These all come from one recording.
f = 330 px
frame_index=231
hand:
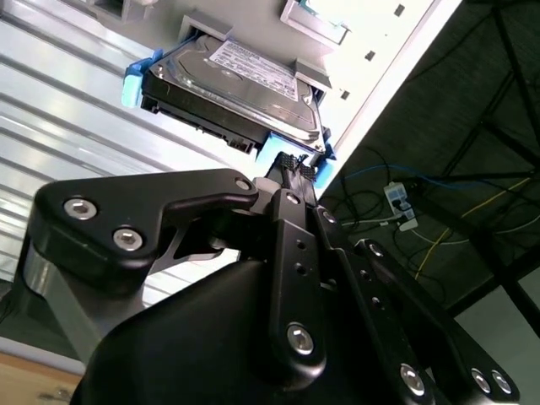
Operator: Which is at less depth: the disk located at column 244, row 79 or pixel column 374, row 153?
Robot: the disk located at column 244, row 79
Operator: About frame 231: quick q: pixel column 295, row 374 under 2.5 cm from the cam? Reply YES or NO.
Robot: NO
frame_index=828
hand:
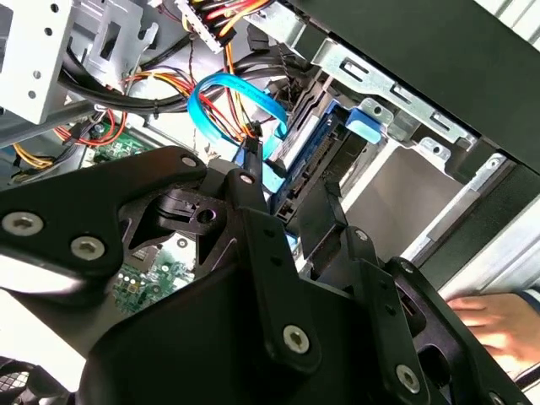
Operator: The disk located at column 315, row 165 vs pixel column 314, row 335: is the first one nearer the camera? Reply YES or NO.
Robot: NO
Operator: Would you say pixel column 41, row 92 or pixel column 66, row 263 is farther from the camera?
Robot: pixel column 41, row 92
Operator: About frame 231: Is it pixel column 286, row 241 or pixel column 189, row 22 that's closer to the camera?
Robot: pixel column 286, row 241
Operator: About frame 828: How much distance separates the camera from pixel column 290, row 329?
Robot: ~6.5 cm
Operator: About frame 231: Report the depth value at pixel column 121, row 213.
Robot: ~7.6 cm
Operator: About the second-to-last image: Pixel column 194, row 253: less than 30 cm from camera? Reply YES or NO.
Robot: YES
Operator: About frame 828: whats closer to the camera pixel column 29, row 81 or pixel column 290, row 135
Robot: pixel column 29, row 81
